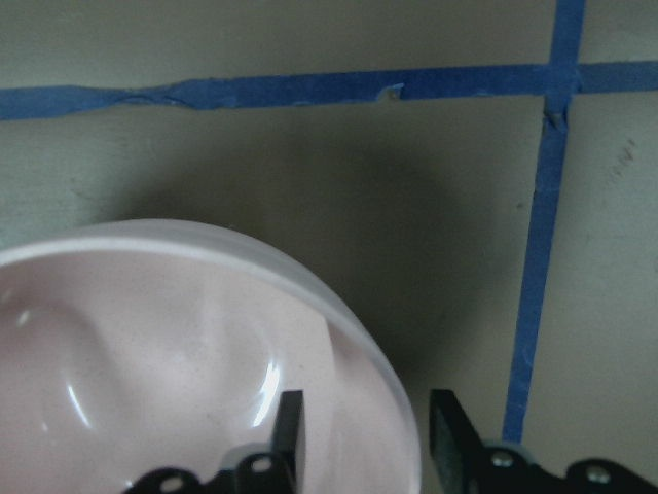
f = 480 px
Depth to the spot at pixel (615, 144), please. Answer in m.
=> The depth is 0.17 m.
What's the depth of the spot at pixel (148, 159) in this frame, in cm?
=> Depth: 16 cm.
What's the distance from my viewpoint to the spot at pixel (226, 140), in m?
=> Looks like 0.16 m.
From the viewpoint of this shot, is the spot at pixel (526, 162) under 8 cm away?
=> No
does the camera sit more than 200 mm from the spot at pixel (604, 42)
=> No
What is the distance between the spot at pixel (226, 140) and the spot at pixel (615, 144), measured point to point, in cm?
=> Roughly 14 cm.
